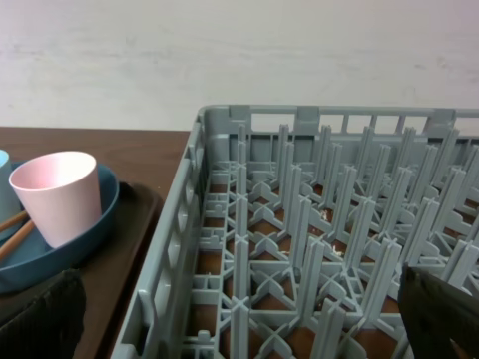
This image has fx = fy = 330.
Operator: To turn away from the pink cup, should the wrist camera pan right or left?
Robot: Right.
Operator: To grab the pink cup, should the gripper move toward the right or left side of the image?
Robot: Left.
